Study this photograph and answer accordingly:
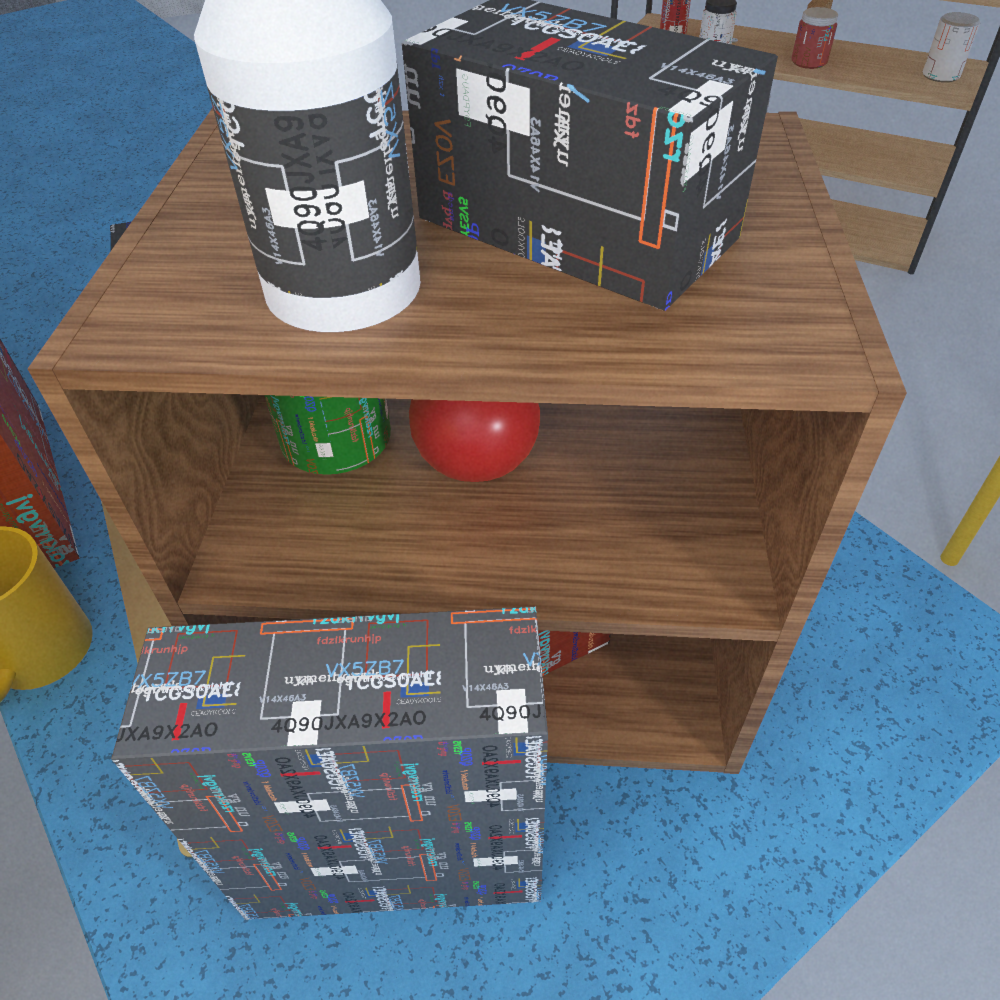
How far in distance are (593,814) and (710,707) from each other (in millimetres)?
100

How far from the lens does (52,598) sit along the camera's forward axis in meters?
0.531

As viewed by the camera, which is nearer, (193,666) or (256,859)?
(193,666)

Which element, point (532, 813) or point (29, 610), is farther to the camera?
point (29, 610)

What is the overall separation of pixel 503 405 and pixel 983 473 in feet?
4.515

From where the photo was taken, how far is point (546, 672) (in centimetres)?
53.9

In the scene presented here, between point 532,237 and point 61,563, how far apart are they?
47.3cm

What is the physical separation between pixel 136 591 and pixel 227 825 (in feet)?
0.975

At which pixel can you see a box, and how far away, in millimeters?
(348,758), 316 millimeters

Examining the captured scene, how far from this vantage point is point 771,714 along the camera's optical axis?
20.87 inches

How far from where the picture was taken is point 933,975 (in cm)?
95.9

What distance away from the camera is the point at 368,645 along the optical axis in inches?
13.24

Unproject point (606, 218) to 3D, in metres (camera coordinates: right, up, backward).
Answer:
(0.039, 0.103, -0.305)

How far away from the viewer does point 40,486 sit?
59.4cm

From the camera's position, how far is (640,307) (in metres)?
0.318

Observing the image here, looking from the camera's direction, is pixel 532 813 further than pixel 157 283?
Yes

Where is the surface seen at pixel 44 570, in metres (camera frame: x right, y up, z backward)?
(-0.286, -0.044, -0.523)

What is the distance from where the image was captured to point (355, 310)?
307 mm
